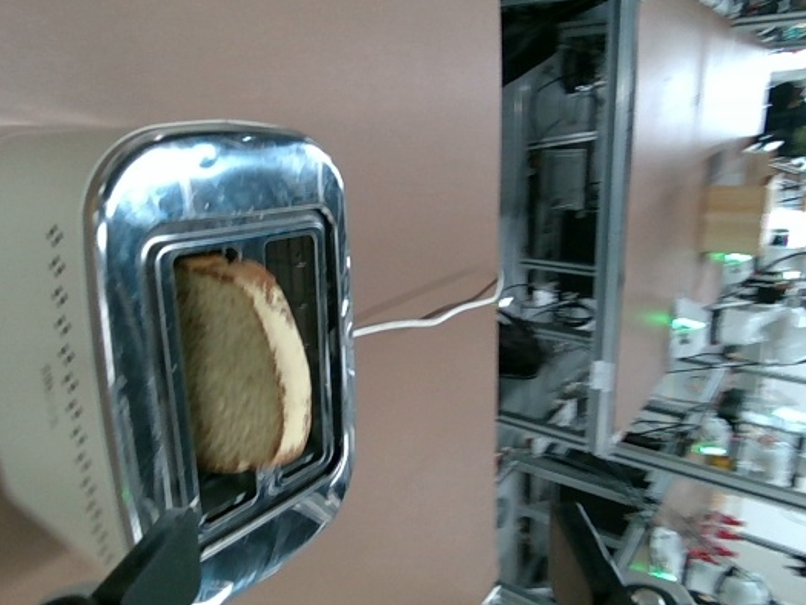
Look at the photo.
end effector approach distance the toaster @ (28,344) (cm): 12.5
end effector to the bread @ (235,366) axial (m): 0.114
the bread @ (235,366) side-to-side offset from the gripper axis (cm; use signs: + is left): +7.1
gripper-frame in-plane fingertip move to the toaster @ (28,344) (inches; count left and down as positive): [+6.9, -0.9]
